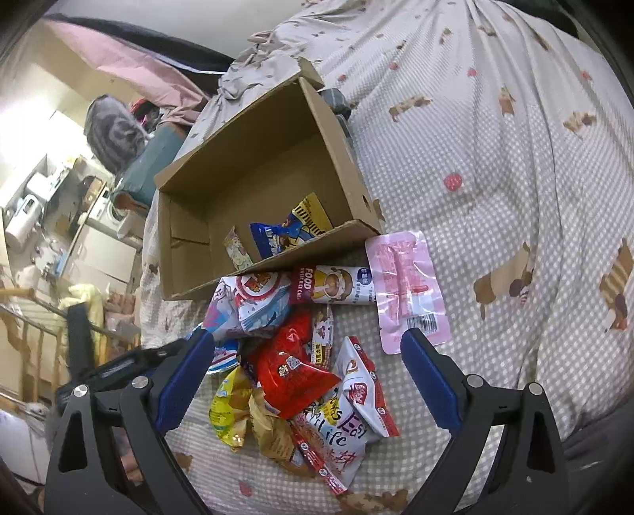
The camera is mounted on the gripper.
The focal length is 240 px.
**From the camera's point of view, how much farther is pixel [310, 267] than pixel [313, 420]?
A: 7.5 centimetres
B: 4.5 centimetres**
A

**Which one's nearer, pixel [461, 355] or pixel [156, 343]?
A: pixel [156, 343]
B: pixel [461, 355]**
B

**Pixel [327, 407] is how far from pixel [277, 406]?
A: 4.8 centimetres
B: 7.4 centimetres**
A

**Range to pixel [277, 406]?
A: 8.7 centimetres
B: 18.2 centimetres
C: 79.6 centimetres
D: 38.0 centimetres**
B

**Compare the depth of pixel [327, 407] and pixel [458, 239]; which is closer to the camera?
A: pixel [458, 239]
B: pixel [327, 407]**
B

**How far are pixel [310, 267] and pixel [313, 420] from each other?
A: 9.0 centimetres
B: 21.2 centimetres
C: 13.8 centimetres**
C

